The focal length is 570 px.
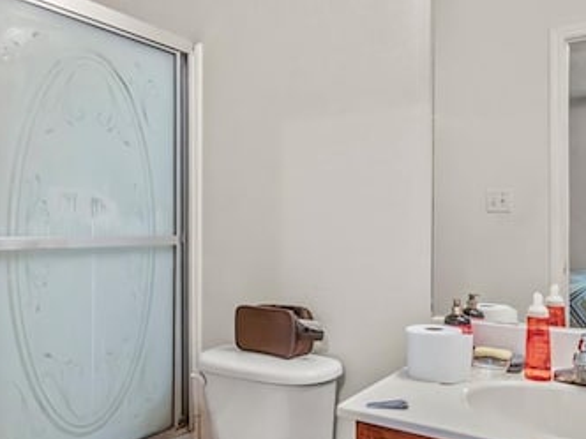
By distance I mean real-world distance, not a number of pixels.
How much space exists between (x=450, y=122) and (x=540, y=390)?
2.41ft

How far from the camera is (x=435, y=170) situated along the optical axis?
1.64m

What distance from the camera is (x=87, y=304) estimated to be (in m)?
1.81

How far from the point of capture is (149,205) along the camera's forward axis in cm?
201

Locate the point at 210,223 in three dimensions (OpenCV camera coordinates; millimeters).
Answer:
(-310, 15, 2115)

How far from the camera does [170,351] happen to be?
6.94 feet

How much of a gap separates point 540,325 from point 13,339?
1.41 m

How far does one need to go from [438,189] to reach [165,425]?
51.4 inches

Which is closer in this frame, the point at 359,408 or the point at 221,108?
the point at 359,408

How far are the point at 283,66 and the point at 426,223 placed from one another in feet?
2.36

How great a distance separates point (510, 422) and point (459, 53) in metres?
0.96

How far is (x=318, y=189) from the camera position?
185cm

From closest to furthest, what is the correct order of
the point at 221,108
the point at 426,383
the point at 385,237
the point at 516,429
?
the point at 516,429 < the point at 426,383 < the point at 385,237 < the point at 221,108

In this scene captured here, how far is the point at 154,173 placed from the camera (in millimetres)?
2038

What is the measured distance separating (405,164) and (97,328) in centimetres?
111

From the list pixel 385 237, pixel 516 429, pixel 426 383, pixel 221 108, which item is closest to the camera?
pixel 516 429

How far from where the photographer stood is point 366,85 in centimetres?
176

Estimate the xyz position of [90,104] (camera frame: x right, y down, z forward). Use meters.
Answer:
(-0.66, -0.37, 1.82)

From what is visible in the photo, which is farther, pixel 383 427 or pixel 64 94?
pixel 64 94

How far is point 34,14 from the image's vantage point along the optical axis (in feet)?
5.43

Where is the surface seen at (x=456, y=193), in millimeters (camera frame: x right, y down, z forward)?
(447, -71, 1612)

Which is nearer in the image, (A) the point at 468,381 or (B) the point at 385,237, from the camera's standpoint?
(A) the point at 468,381

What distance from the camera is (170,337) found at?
2116 mm
